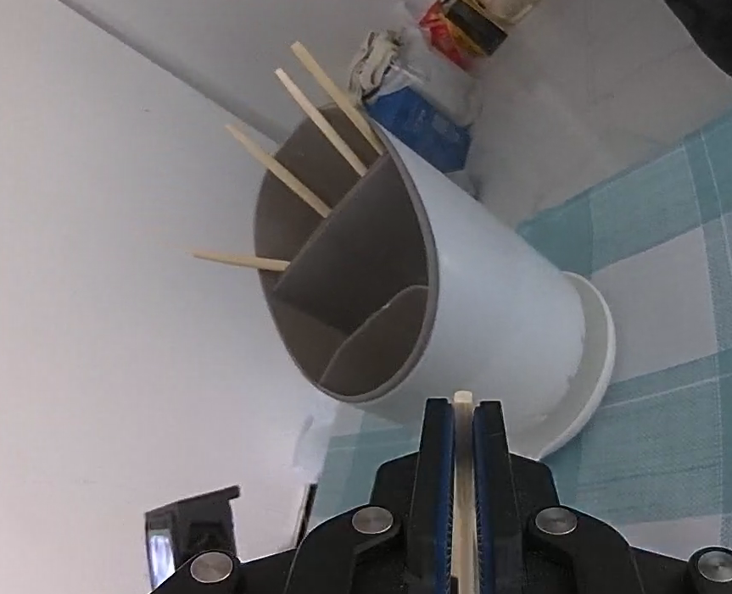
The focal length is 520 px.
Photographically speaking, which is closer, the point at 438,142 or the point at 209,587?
the point at 209,587

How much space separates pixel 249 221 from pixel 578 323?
3.913 feet

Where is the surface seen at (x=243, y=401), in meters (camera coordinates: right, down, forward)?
(-0.290, 0.239, 1.177)

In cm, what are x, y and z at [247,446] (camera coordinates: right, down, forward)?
(-27.9, 33.7, 114.4)

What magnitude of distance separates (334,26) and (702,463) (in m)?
1.97

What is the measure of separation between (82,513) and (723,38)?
1240 mm

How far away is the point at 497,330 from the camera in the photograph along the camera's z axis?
20.2 cm

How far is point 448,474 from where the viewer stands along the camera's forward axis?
3.72 inches

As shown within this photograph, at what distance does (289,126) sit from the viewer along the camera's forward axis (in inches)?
60.50

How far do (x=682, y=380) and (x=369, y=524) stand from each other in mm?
179

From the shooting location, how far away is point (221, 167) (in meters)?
1.33

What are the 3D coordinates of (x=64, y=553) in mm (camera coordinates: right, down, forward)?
(-632, 506, 834)

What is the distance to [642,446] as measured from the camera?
0.652 ft

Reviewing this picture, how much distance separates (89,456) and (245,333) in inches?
18.79

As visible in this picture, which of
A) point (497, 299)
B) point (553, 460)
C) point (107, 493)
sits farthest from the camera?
point (107, 493)

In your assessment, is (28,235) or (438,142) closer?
(28,235)

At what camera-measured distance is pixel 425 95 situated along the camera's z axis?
1483 millimetres

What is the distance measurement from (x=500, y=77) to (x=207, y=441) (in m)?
1.42

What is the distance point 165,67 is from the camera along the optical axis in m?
1.33

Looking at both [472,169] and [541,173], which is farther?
[472,169]

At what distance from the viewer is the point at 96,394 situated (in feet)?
3.25

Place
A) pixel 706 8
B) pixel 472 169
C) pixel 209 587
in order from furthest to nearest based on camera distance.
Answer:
pixel 472 169
pixel 706 8
pixel 209 587

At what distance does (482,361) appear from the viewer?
20.3 cm
